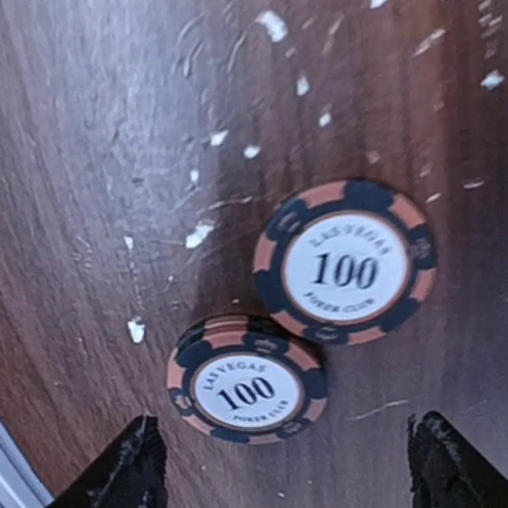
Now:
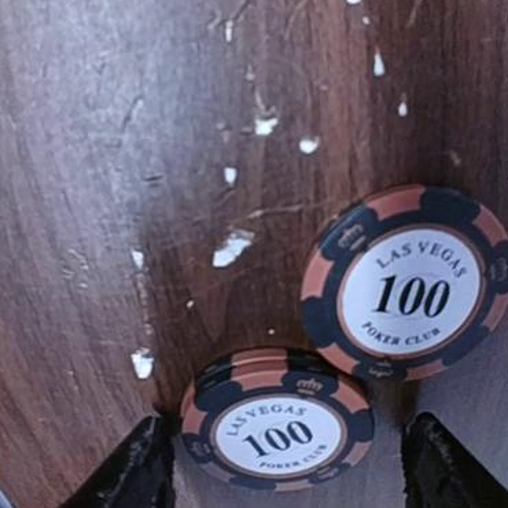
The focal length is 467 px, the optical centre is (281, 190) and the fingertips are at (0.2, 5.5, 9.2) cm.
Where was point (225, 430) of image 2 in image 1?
[202, 384]
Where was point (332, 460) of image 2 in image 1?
[294, 415]
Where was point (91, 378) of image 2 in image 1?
[96, 343]
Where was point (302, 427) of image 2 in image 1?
[264, 383]
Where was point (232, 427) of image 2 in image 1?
[207, 382]
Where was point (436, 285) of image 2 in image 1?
[364, 261]
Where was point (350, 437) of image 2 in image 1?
[306, 394]
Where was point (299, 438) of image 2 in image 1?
[264, 393]
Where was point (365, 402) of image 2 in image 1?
[315, 362]
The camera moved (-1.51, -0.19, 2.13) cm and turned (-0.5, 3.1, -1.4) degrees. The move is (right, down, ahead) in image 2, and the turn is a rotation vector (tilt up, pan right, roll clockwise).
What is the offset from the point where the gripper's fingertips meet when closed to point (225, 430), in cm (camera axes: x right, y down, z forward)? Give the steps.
Same point in image 1: (202, 384)
Lens distortion: large, but it has little effect on this depth
Corrected for the turn = (202, 384) rotated by (0.5, -3.1, 1.4) degrees = (171, 379)
Parallax in x = 171 − 225 = -54 px
Pixels from centre = 171 − 281 = -110 px
Depth = (focal length × move right − pixels from centre × move ahead) / parallax = (467 × (-1.51) − (-110) × 2.13) / (-54) = (-705.17 − (-234.3)) / (-54) = -470.87 / (-54) = 8.7 cm
Right of the camera ≈ -1.1 cm
Down from the camera ≈ 4.9 cm
From the fingertips = (right, down, depth) − fingertips = (-1.1, 4.9, 8.7) − (0.2, 5.5, 9.2) = (-1.3, -0.6, -0.5) cm
If I closed now, would that point be between the fingertips? yes
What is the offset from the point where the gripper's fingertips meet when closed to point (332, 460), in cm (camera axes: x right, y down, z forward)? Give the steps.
Same point in image 1: (294, 415)
Lens distortion: large, but it has little effect on this depth
Corrected for the turn = (294, 415) rotated by (0.5, -3.1, 1.4) degrees = (263, 410)
Parallax in x = 263 − 332 = -69 px
Pixels from centre = 263 − 281 = -18 px
Depth = (focal length × move right − pixels from centre × move ahead) / parallax = (467 × (-1.51) − (-18) × 2.13) / (-69) = (-705.17 − (-38.34)) / (-69) = -666.83 / (-69) = 9.7 cm
Right of the camera ≈ 1.2 cm
Down from the camera ≈ 6.3 cm
From the fingertips = (right, down, depth) − fingertips = (1.2, 6.3, 9.7) − (0.2, 5.5, 9.2) = (1.0, 0.8, 0.5) cm
If I closed now, would that point be between the fingertips? maybe
